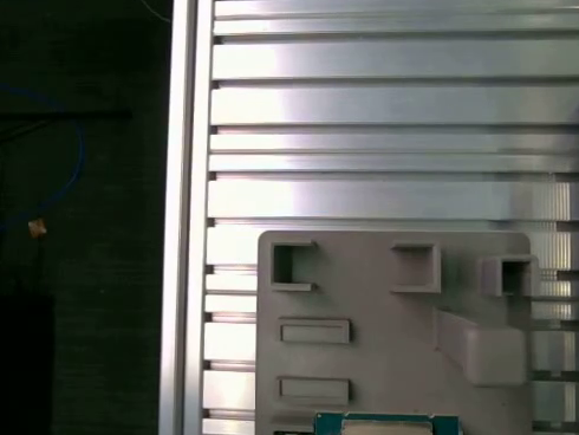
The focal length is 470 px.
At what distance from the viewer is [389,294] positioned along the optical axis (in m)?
0.370

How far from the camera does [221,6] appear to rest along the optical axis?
16.07 inches

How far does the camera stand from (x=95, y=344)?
1.362 m

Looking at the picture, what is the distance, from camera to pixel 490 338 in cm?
21.6

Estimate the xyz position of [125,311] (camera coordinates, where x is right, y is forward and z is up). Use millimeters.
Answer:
(-473, 1363, -273)

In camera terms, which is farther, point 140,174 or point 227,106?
point 140,174

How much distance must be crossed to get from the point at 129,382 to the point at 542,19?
52.54 inches

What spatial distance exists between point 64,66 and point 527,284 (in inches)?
59.01

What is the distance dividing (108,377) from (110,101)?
2.665 feet

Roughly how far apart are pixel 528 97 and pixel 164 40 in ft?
4.169

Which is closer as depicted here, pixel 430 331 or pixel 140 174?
pixel 430 331

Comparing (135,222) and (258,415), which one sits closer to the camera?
(258,415)

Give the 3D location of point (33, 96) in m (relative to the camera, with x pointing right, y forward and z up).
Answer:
(-0.767, 1.457, 0.362)

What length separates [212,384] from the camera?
0.379m

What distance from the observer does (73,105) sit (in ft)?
4.731

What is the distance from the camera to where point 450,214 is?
0.375 meters

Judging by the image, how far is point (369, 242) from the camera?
374 mm

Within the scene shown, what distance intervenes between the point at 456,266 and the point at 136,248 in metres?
1.165

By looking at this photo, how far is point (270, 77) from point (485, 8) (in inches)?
7.30

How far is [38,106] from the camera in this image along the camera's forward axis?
1.452m

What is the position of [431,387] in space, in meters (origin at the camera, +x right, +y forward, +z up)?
(0.114, 0.362, -0.136)
